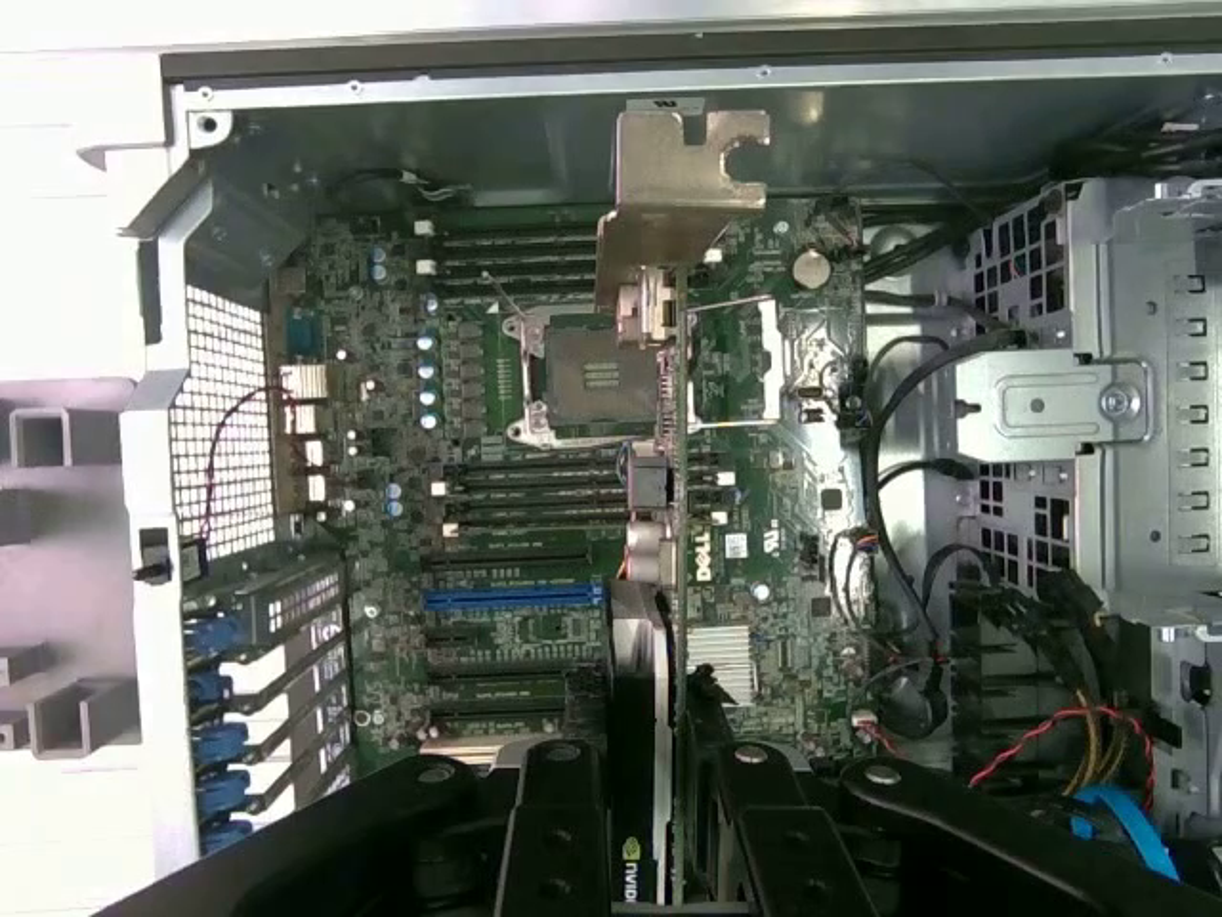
Query: How long is the metal bracket @ [1028, 405], measured along its longest visible side?
Result: approximately 8.4 cm
Query: What width must the gripper clear to close on the metal bracket @ [1028, 405]?
Result: approximately 4.8 cm
Query: Camera-to-motherboard @ [472, 409] range?
Result: approximately 39.9 cm
Query: What depth does the camera see the metal bracket @ [1028, 405] at?
Result: approximately 32.4 cm
Query: Find the real distance, not the image one, between the metal bracket @ [1028, 405] and the motherboard @ [472, 409].
Result: approximately 26.5 cm
